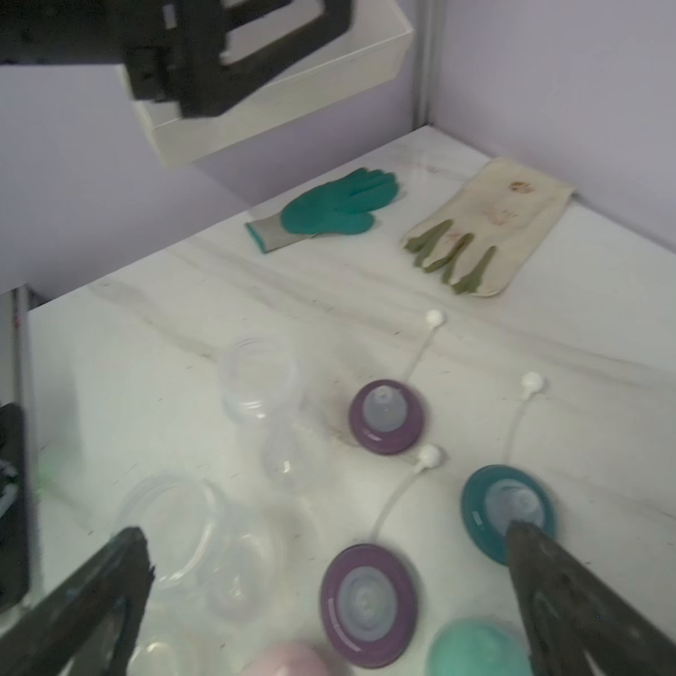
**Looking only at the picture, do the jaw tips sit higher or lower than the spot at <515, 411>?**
lower

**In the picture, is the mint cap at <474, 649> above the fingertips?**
no

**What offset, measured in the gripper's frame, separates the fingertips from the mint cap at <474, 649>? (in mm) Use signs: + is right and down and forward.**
[91, 176, 63]

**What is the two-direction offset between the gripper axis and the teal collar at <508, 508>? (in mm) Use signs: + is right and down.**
[135, 146]

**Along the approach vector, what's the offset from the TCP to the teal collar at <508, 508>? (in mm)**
134

